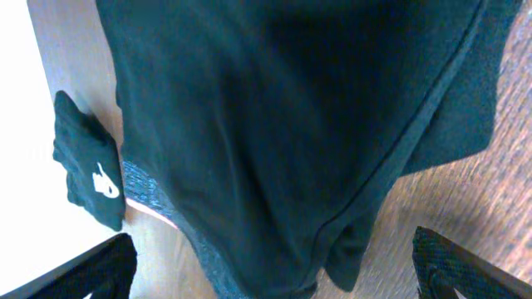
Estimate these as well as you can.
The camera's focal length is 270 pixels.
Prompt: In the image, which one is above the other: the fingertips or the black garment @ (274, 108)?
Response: the black garment @ (274, 108)

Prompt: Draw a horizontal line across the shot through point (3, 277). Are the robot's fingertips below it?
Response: no

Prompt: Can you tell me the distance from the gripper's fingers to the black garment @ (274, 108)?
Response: approx. 5.5 centimeters

